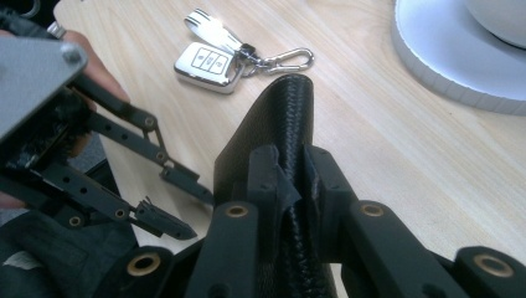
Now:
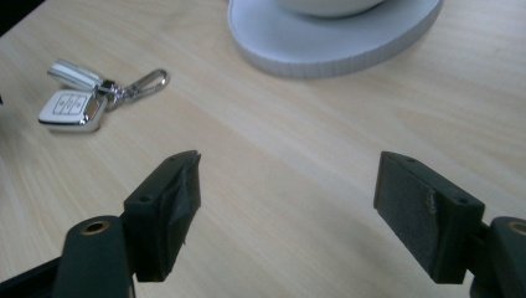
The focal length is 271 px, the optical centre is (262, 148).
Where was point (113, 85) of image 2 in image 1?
[253, 52]
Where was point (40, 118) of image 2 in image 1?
[176, 66]
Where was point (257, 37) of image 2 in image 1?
[429, 47]
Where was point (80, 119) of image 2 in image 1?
[220, 80]
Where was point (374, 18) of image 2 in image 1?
out of view
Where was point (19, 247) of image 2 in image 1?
[150, 187]
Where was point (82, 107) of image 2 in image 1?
[223, 68]
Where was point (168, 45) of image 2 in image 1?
[312, 22]
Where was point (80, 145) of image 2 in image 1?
[211, 104]
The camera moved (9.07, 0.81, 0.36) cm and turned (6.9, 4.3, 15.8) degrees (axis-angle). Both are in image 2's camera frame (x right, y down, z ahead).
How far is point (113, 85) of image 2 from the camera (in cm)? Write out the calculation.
In image 1: (253, 52)
Lens distortion: small
Without the rotation = (253, 52) rotated by (-6.9, -4.3, -15.8) degrees = (213, 95)
Shift in x = 213 − 113 = 100 px
Pixels from centre = 213 − 262 = -49 px
Depth = (focal length × move right − pixels from centre × move ahead) ÷ shift = (271 × 9.07 − (-49) × 0.36) ÷ 100 = (2457.97 − (-17.64)) ÷ 100 = 2475.61 ÷ 100 = 24.8 cm
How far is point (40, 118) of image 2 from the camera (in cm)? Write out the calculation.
In image 1: (176, 66)
Lens distortion: small
Without the rotation = (176, 66) rotated by (-6.9, -4.3, -15.8) degrees = (141, 127)
Shift in x = 141 − 40 = 101 px
Pixels from centre = 141 − 262 = -121 px
Depth = (focal length × move right − pixels from centre × move ahead) ÷ shift = (271 × 9.07 − (-121) × 0.36) ÷ 101 = (2457.97 − (-43.56)) ÷ 101 = 2501.53 ÷ 101 = 24.8 cm
